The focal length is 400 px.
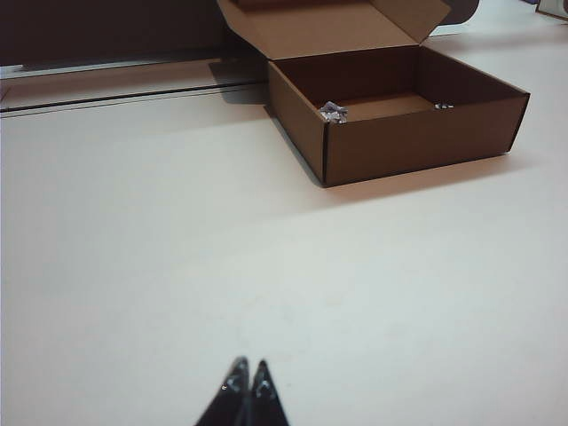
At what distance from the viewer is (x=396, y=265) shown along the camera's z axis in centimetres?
28.9

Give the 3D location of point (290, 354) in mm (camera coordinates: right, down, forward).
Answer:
(-1, 81, 233)

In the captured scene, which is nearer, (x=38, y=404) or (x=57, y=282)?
(x=38, y=404)

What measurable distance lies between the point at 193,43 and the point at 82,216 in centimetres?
42.5

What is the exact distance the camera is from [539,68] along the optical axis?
0.614 meters

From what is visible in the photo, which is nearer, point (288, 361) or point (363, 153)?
point (288, 361)

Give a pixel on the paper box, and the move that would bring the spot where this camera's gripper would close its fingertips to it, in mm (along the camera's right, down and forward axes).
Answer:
(417, 143), offset (124, -102, 272)

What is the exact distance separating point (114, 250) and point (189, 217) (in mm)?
63

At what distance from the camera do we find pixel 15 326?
0.830 ft

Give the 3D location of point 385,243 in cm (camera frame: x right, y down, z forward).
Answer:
(7.2, 2.3, 30.7)

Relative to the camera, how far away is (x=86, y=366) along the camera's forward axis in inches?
9.06

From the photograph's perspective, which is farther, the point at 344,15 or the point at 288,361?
the point at 344,15

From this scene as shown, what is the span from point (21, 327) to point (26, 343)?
15 mm

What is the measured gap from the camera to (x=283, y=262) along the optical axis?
0.962 feet

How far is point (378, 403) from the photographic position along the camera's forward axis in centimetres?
21.0

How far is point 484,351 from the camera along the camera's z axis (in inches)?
9.17

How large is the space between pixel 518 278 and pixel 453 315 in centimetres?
6.3

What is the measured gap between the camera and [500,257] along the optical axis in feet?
0.963
